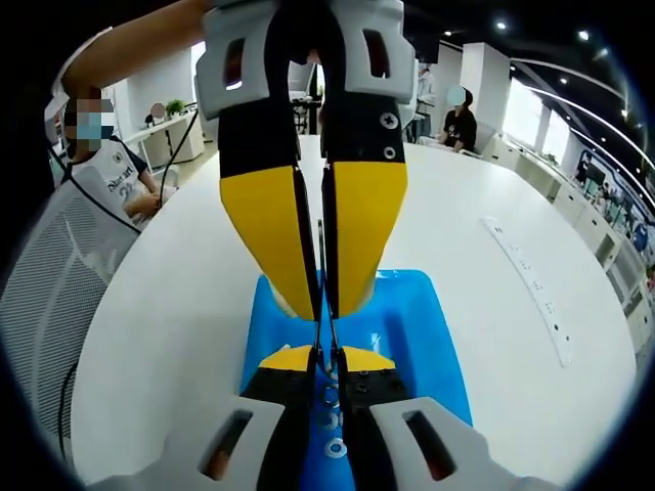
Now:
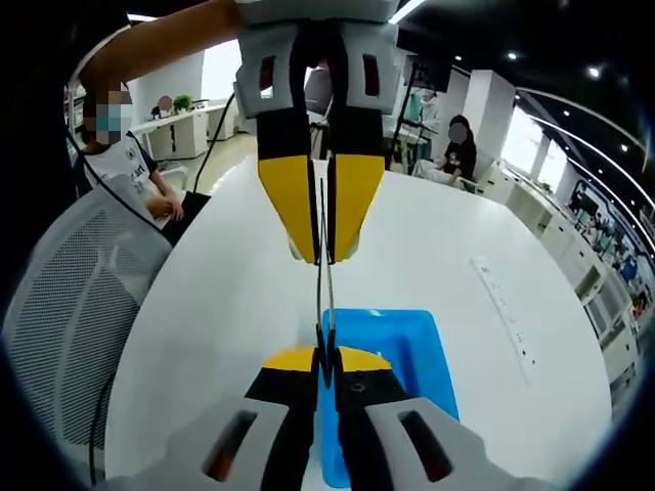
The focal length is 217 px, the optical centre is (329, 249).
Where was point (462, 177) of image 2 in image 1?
[464, 149]
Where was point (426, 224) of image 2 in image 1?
[424, 184]
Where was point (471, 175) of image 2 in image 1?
[473, 147]
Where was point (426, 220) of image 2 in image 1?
[424, 180]
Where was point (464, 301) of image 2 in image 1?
[477, 265]
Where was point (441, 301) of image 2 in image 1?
[448, 265]
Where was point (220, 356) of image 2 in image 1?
[167, 341]
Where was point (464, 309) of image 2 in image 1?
[478, 275]
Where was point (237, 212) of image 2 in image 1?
[210, 191]
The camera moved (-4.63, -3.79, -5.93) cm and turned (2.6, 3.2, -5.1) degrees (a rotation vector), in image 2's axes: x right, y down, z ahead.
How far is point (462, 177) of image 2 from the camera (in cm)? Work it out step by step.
In image 1: (464, 149)
Lens distortion: too large to triangulate
Depth by eye ≈ 170.7 cm
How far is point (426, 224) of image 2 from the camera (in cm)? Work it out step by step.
In image 1: (424, 184)
Lens distortion: too large to triangulate
Depth by eye ≈ 46.8 cm
